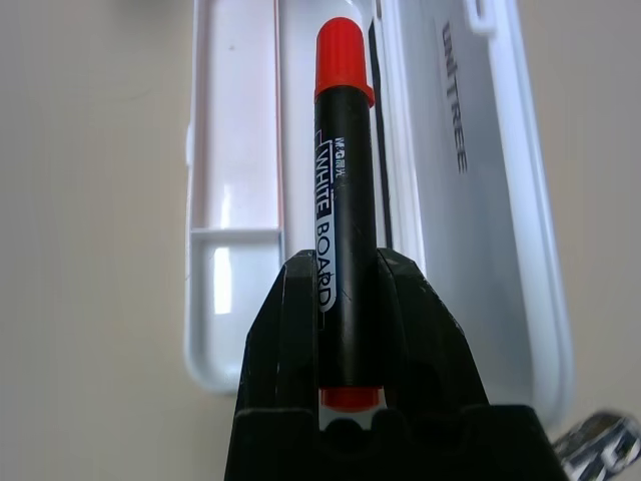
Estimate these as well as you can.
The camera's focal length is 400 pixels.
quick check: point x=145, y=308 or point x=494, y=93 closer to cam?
Point x=494, y=93
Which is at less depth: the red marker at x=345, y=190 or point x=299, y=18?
The red marker at x=345, y=190
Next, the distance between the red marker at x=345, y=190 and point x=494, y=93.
45 mm
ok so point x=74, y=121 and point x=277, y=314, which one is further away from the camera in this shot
Point x=74, y=121
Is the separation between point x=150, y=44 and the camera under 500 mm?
Yep
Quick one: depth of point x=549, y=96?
212 mm
